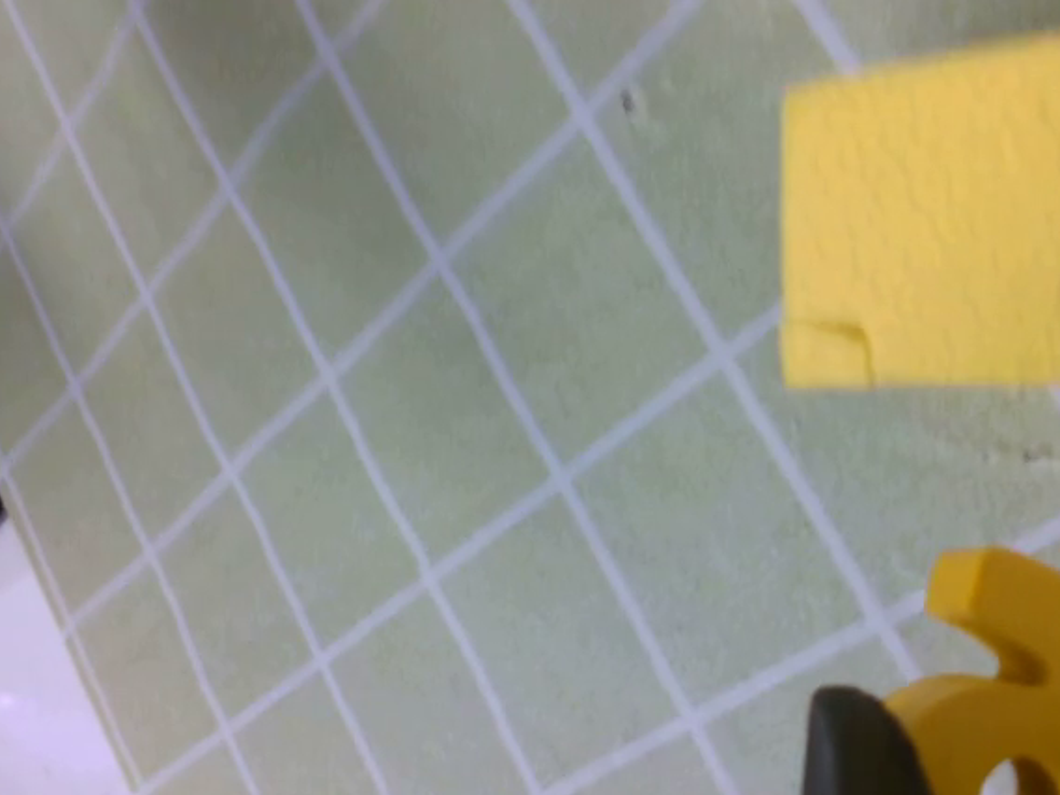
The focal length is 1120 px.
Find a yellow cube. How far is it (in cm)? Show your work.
Pixel: (954, 208)
Opposite edges: (964, 48), (966, 384)
Span in pixels = sqrt((966 - 964)^2 + (384 - 48)^2) = 336 px
Actual span ≈ 3.6 cm
Distance = focal length * actual span / span in pixels = 1120 * 3.6 / 336 = 12.0 cm
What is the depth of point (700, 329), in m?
0.182
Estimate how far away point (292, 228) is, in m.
0.235
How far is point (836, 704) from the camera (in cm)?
10.8
